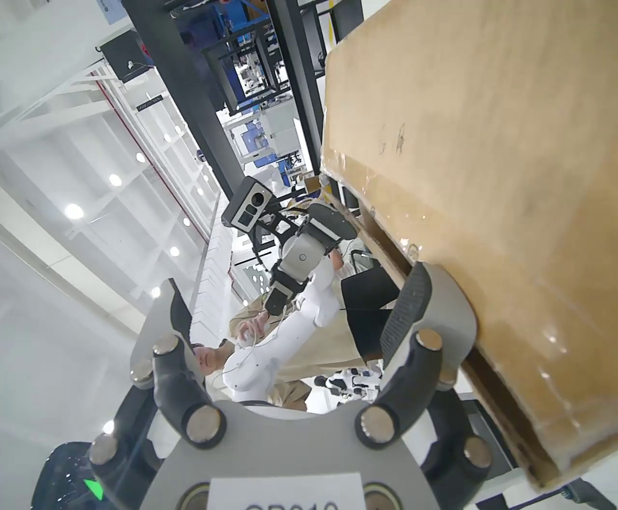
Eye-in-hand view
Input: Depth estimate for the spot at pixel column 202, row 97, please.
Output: roughly 70.8cm
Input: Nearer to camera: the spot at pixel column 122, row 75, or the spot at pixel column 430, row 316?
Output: the spot at pixel column 430, row 316
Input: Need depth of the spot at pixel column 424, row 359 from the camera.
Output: roughly 6.6cm
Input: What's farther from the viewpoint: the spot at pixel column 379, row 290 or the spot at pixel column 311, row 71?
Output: the spot at pixel column 379, row 290
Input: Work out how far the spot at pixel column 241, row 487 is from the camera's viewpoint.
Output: roughly 5.1cm
